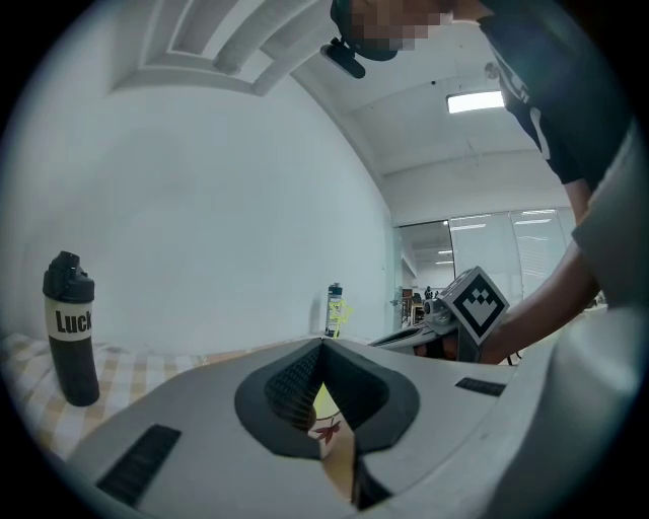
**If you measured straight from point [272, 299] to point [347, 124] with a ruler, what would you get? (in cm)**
236.9 centimeters

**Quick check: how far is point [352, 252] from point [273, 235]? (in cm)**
67.3 centimeters

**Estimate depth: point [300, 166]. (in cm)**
73.7 centimeters

